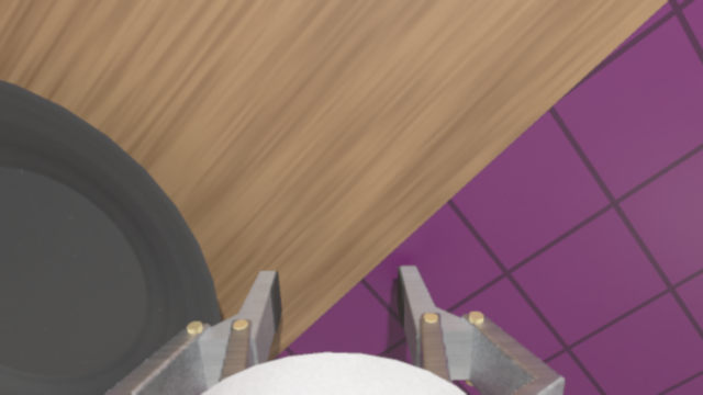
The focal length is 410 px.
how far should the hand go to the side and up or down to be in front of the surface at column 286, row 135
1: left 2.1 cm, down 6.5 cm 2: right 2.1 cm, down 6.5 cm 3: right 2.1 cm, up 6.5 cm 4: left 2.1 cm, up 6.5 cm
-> 4
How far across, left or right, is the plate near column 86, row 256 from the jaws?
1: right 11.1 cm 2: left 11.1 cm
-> 2
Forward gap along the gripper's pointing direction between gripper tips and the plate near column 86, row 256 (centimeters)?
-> 0.8 cm
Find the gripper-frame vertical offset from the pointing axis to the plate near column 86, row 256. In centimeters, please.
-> Up 1.3 cm
